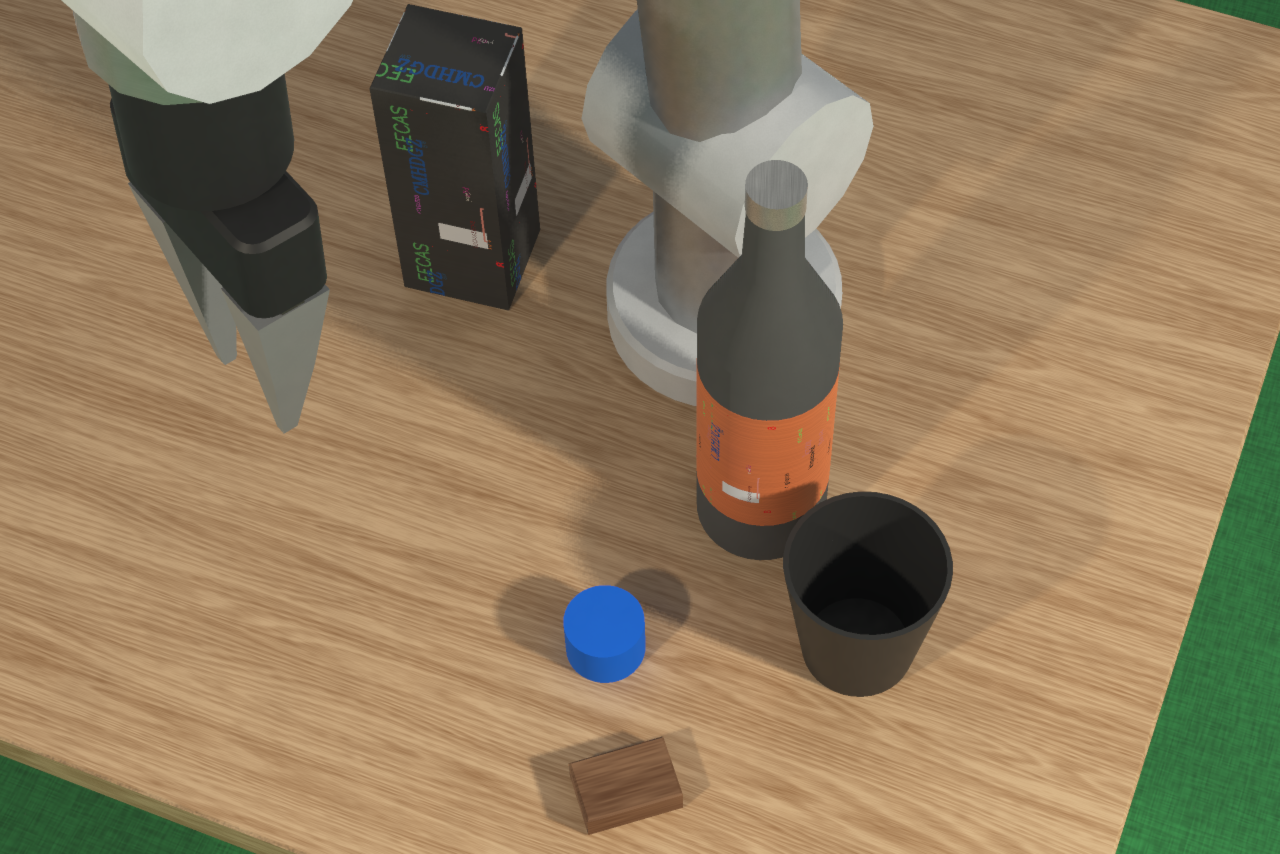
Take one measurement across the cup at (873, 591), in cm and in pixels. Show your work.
Actual size: about 11.0 cm
Endpoints: (851, 493), (895, 684)
Size in the image = sqrt((895 - 851)^2 + (684 - 493)^2) = 196 px
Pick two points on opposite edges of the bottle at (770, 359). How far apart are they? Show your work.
Actual size: about 7.4 cm
Endpoints: (697, 359), (839, 360)
Size in the image = sqrt((839 - 697)^2 + (360 - 359)^2) = 142 px
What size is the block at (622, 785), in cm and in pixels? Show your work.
Actual size: about 5.4 cm
Endpoints: (577, 799), (674, 771)
Size in the image = sqrt((674 - 577)^2 + (799 - 771)^2) = 101 px
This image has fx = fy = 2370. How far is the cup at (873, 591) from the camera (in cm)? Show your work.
Depth = focal length * actual size / size in the image = 2370 * 11.0 / 196 = 133.0 cm
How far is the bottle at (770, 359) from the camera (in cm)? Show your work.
Depth = focal length * actual size / size in the image = 2370 * 7.4 / 142 = 123.5 cm
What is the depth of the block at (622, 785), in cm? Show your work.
Depth = focal length * actual size / size in the image = 2370 * 5.4 / 101 = 126.7 cm
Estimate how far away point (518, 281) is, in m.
1.471
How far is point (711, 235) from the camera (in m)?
1.290
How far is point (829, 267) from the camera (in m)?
1.435
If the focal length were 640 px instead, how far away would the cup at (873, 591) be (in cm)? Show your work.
Depth = focal length * actual size / size in the image = 640 * 11.0 / 196 = 35.9 cm
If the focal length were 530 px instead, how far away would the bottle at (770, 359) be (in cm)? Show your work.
Depth = focal length * actual size / size in the image = 530 * 7.4 / 142 = 27.6 cm
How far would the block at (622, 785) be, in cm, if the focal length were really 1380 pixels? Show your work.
Depth = focal length * actual size / size in the image = 1380 * 5.4 / 101 = 73.8 cm
